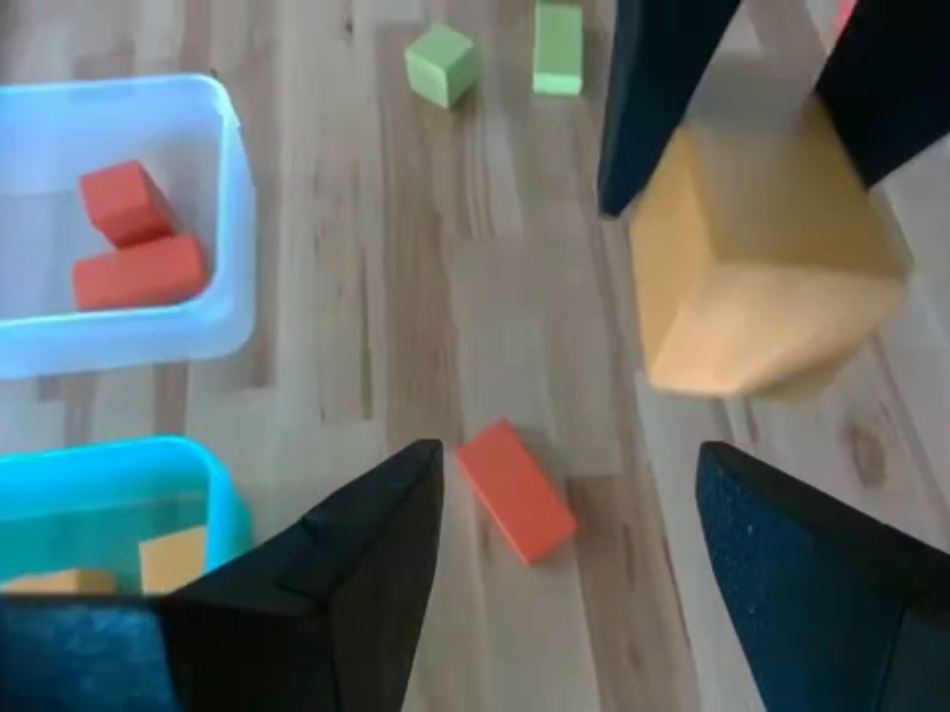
Operator: So is the red block left of the fingers, or right of them?
Robot: Left
Operator: The red block: still ahead of the fingertips after they advance 0.2 m in the direction they face?
Robot: No
Operator: Seen from my wrist camera, is the red block above or below my line, and how far? (Unit: meters)
Robot: Down by 0.099 m
